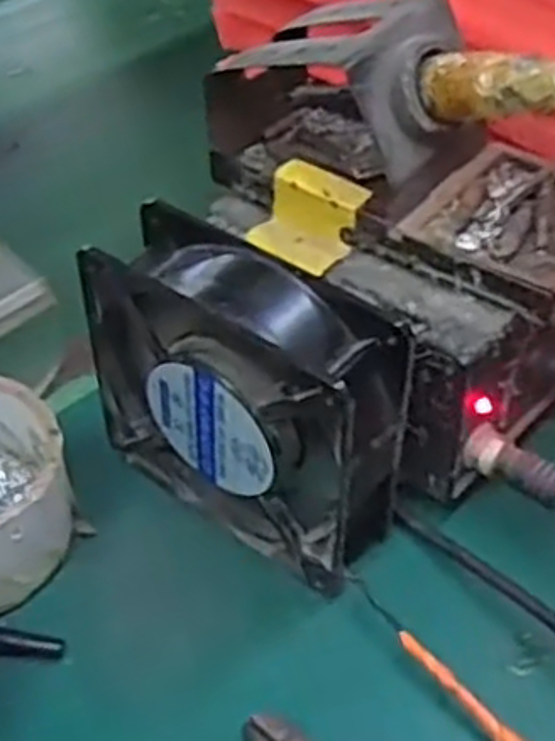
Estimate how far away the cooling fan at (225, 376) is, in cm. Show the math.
Endpoints: (78, 267), (397, 475)
Physical size ≈ 14.4 cm
Size in the image = sqrt((397 - 78)^2 + (475 - 267)^2) = 381 px
Focal length ≈ 1050 px
Distance from the camera = focal length * physical size / size in the image = 1050 * 14.4 / 381 = 39.7 cm
